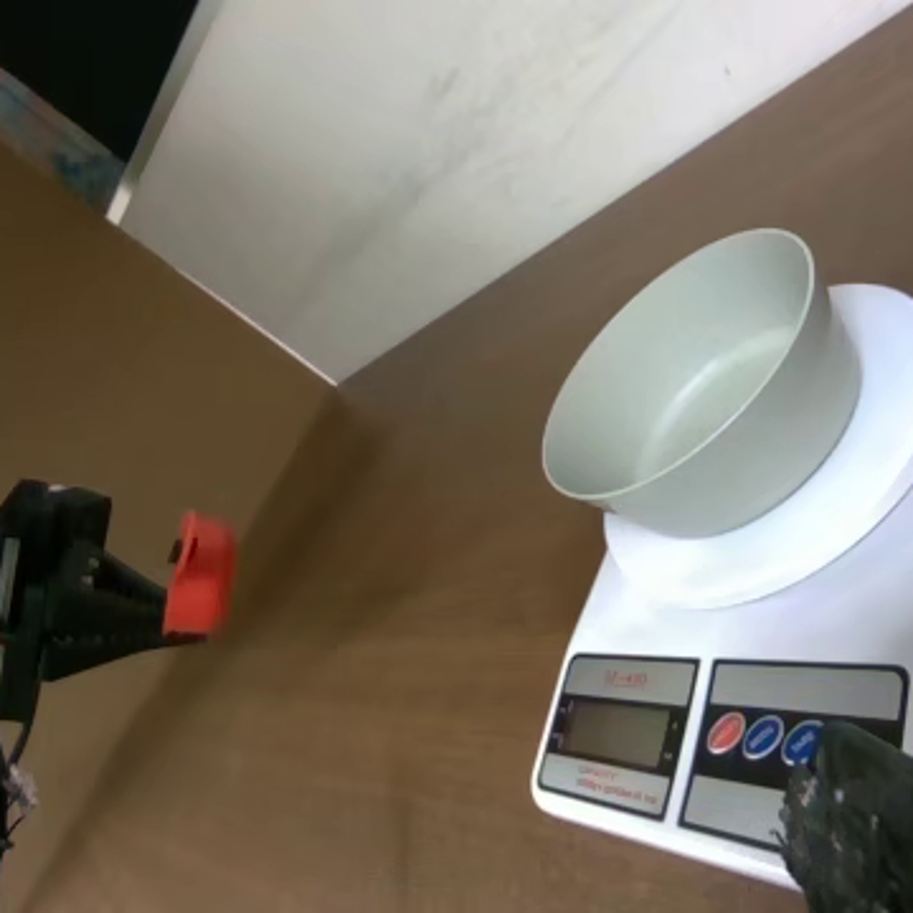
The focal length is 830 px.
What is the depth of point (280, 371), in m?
1.15
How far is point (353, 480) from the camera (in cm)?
81.8
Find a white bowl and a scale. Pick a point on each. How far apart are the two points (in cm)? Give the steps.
White bowl: at (708, 394), depth ≈ 34.2 cm
Scale: at (782, 625), depth ≈ 26.6 cm
Difference in the image plane ≈ 8.0 cm
Depth difference = 34.2 - 26.6 = 7.6 cm
Straight-line distance = sqrt(difference in the image plane^2 + depth difference^2) = sqrt(8.0^2 + 7.6^2) = 11.0 cm
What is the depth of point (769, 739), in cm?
24.9
